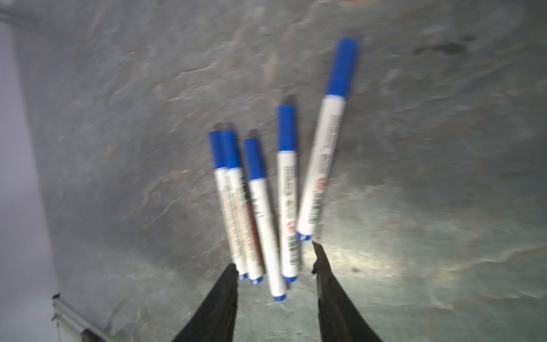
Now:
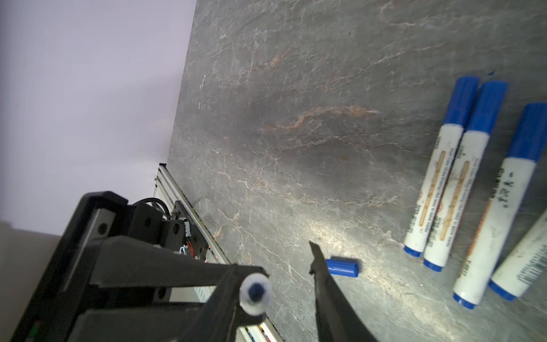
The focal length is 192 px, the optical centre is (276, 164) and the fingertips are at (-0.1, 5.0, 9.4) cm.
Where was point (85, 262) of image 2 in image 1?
out of view
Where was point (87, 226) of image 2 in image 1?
out of view
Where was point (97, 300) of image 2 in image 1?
out of view
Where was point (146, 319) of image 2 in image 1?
out of view
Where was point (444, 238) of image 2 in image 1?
[248, 255]
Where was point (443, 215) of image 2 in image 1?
[240, 239]
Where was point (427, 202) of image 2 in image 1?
[230, 233]
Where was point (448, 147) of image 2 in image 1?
[222, 186]
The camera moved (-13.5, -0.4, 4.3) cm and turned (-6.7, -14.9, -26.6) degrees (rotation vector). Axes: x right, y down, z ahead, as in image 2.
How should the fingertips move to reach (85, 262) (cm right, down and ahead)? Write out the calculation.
In image 1: out of view, so can't triangulate
Depth by eye ~ 9.9 cm
Right of the camera ~ -9.9 cm
Down from the camera ~ 4.7 cm
From the fingertips = (right, down, depth) - fingertips = (-9.9, 4.7, 9.9) - (-0.1, 5.0, 9.4) = (-9.8, -0.3, 0.5) cm
Between the fingers? no
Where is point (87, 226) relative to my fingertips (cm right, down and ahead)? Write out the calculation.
In image 1: out of view, so can't triangulate
Depth by eye ~ 11.8 cm
Right of the camera ~ -11.7 cm
Down from the camera ~ 3.5 cm
From the fingertips = (right, down, depth) - fingertips = (-11.7, 3.5, 11.8) - (-0.1, 5.0, 9.4) = (-11.6, -1.5, 2.4) cm
Between the fingers? no
